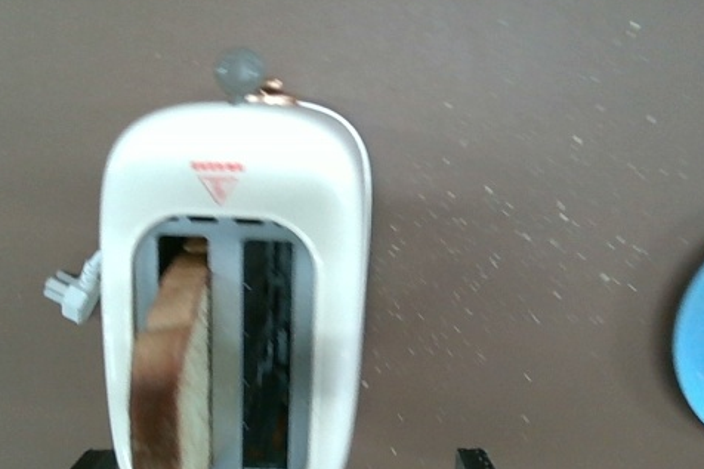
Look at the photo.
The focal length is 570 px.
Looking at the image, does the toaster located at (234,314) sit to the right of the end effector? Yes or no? no
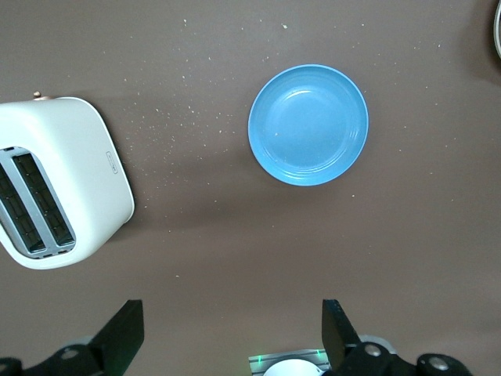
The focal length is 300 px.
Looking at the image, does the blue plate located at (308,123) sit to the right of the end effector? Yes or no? yes
